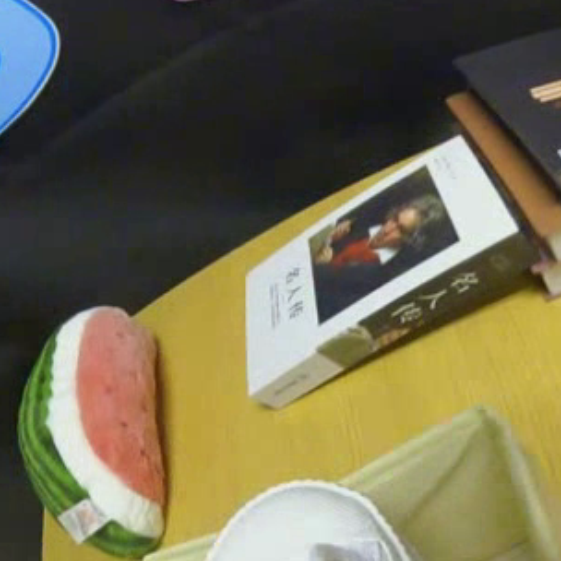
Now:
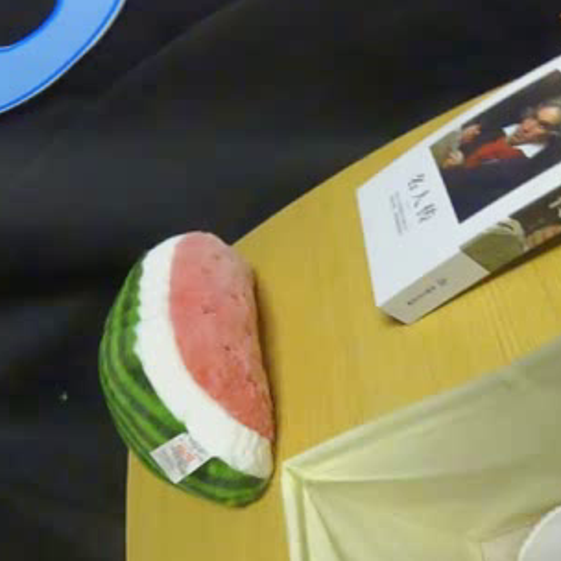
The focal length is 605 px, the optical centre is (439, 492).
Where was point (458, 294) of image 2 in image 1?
[318, 386]
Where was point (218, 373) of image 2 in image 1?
[116, 448]
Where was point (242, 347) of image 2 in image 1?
[137, 424]
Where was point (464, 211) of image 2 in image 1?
[324, 312]
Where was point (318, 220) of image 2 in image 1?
[215, 297]
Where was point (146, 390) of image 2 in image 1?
[56, 459]
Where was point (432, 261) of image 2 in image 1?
[294, 358]
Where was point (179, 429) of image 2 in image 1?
[83, 495]
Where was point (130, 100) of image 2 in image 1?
[56, 170]
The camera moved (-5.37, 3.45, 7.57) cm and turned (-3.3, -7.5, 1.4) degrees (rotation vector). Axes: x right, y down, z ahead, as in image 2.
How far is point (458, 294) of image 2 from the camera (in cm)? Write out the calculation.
In image 1: (318, 386)
Lens distortion: too large to triangulate
Depth ≈ 42.5 cm
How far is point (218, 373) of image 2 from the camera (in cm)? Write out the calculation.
In image 1: (116, 448)
Lens distortion: too large to triangulate
Depth ≈ 44.1 cm
